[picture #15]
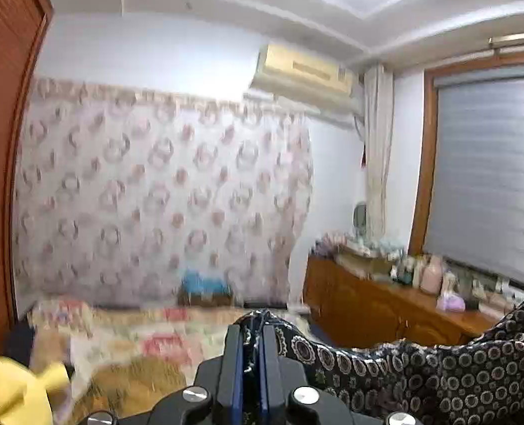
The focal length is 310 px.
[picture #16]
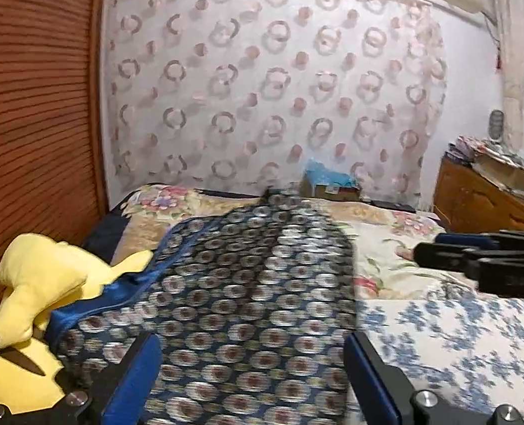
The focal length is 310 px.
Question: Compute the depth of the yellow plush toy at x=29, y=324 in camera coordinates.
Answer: 0.30 m

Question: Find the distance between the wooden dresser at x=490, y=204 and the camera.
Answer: 1.50 m

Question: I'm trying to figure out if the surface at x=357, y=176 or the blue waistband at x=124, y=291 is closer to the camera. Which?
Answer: the blue waistband at x=124, y=291

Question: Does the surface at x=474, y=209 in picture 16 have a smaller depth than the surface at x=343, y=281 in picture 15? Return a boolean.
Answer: true

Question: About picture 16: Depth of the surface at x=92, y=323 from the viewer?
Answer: 0.14 m

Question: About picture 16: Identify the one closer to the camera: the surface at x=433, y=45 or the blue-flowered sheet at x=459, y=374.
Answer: the blue-flowered sheet at x=459, y=374

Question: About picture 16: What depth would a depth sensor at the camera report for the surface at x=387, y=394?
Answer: 0.07 m

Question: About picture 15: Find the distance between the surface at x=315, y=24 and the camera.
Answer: 2.09 m

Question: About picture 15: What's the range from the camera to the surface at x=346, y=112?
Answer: 2.50 m

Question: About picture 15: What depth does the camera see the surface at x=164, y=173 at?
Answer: 2.10 m

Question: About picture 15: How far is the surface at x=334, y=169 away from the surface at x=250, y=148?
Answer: 0.78 m

